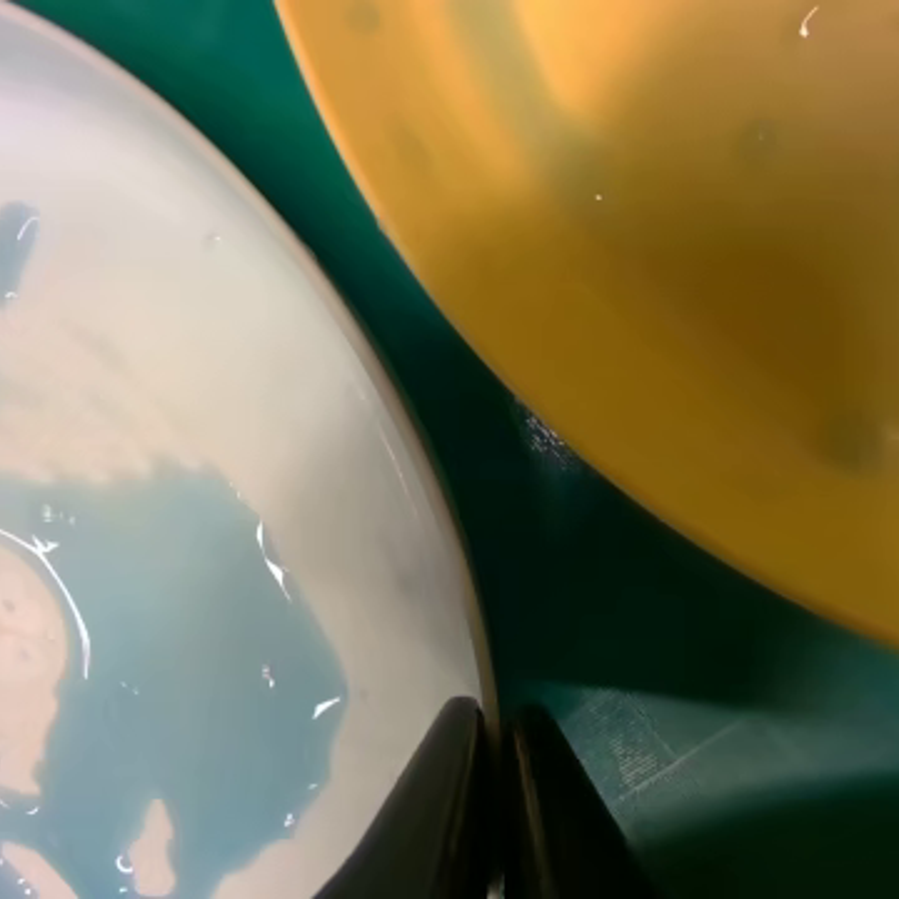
To protect a centred gripper from the light blue plate seen at (3, 503), on which side should a bumper pad go, right or left?
left
Sharing only one half of the picture, right or left, which half would mostly leave out the light blue plate seen at (3, 503)?
right
